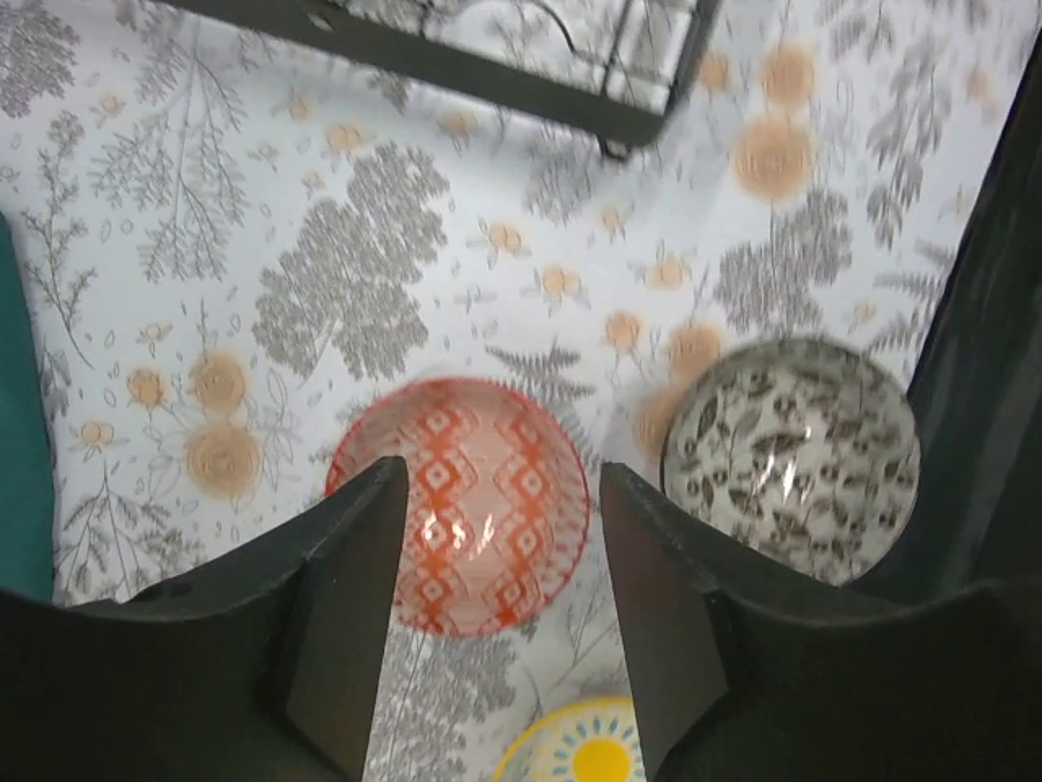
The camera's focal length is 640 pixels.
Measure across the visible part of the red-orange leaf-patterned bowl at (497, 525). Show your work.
Physical size ≈ 11.6 cm
Opposite edges: (405, 388), (533, 615)
Size in pixels = √((533 − 405)² + (615 − 388)²) = 261 px
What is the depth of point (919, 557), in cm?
34.2
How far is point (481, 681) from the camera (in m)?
0.346
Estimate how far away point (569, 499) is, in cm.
29.6
